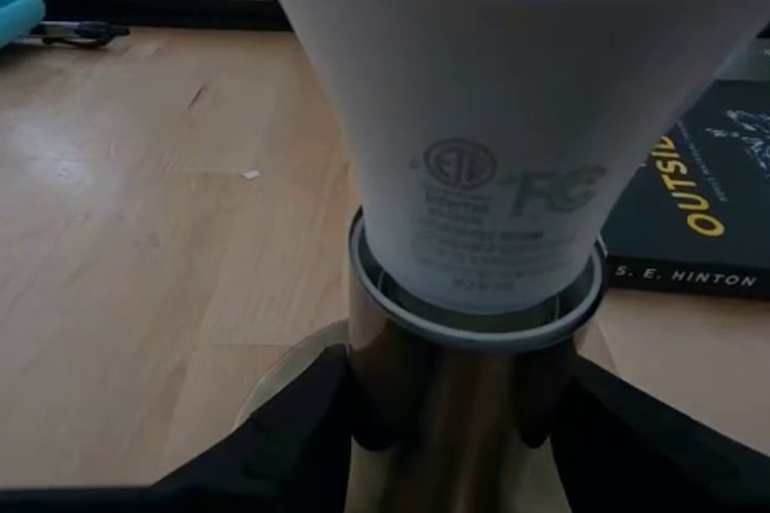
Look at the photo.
Looking at this frame, how far are the fingertips from the bulb near (508, 84)?
(A) 7 cm (B) 31 cm (C) 15 cm (D) 66 cm
(A)
